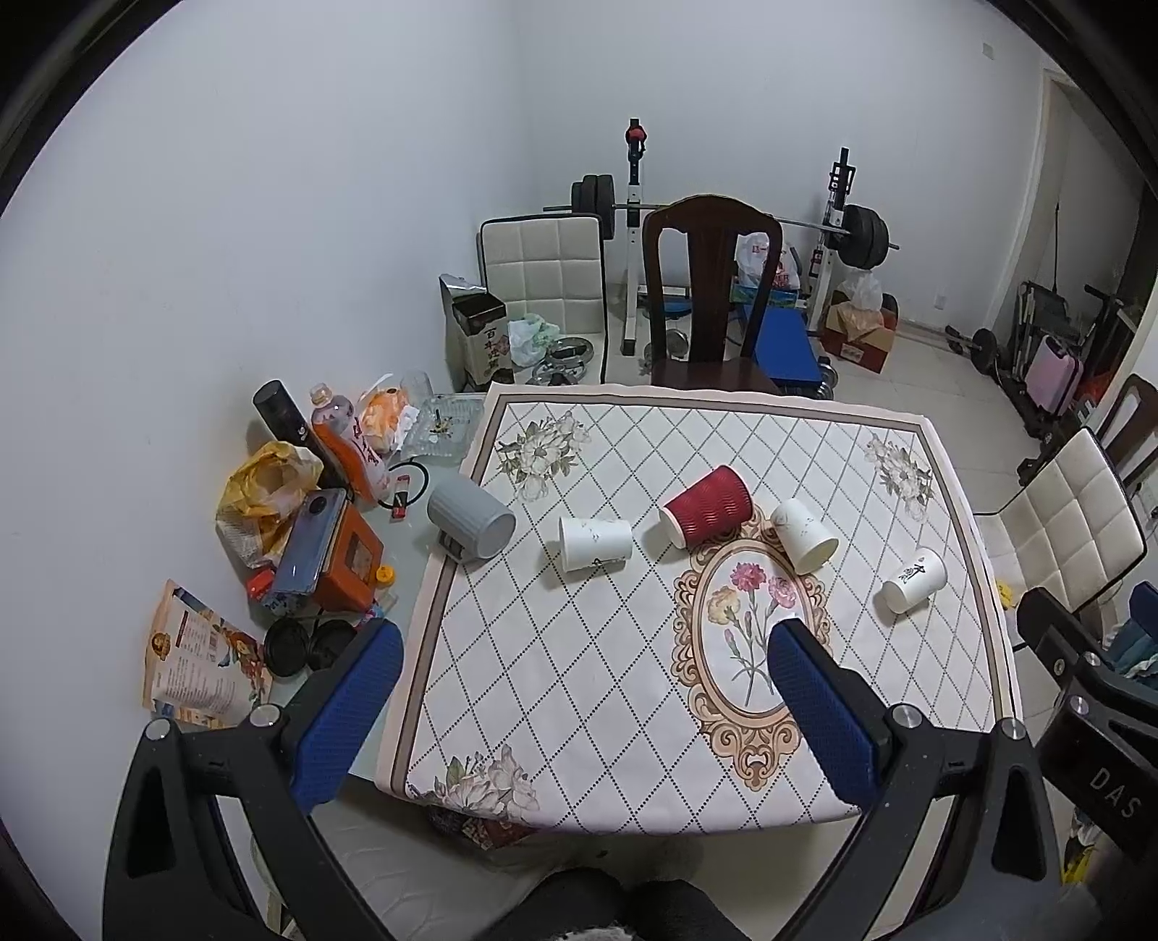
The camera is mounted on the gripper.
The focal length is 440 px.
**Suppose the robot picks up the grey cup at pixel (476, 524), then the red ribbed cup at pixel (717, 501). Which way does its hand move between the picks, left or right?**
right

**Moving the center of a region of interest from the grey cup at pixel (476, 524) over to the red ribbed cup at pixel (717, 501), is the horizontal move to the left or right?**
right

